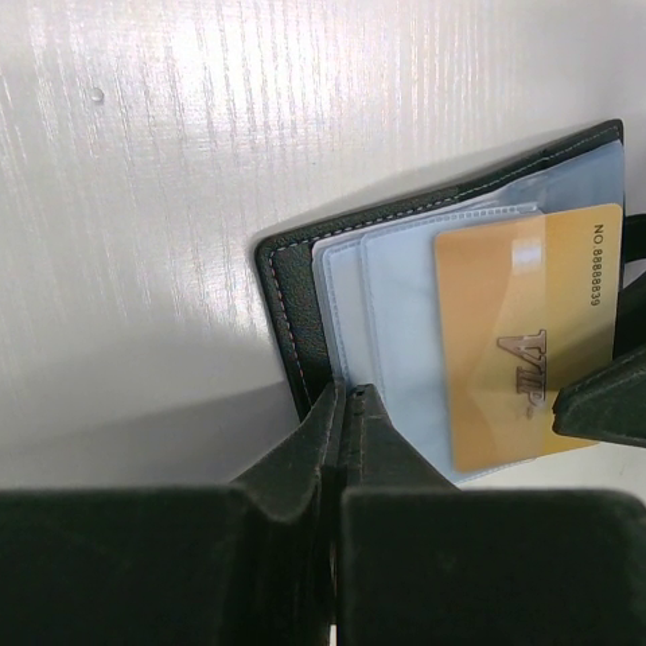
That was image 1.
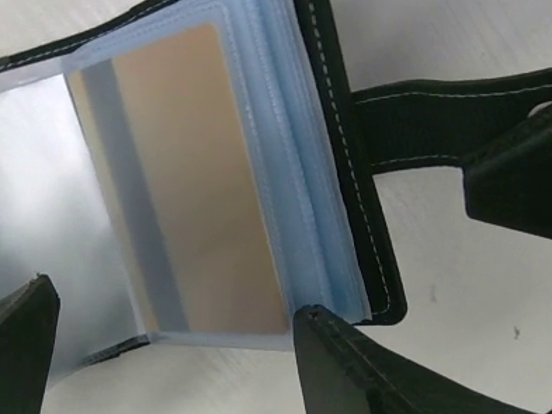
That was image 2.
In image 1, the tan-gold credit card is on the right.
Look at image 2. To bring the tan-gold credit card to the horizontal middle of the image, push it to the right.
